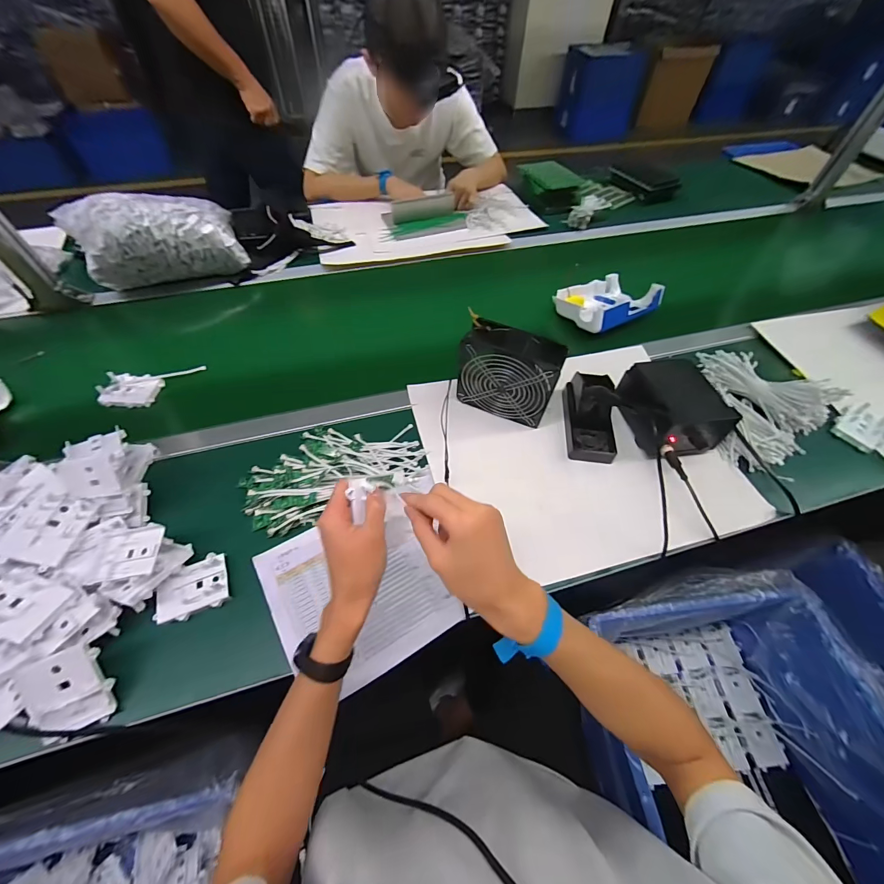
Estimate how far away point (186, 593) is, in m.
0.469
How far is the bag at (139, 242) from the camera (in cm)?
80.7
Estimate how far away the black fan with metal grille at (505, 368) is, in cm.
61.2
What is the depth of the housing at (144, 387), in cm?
67.2
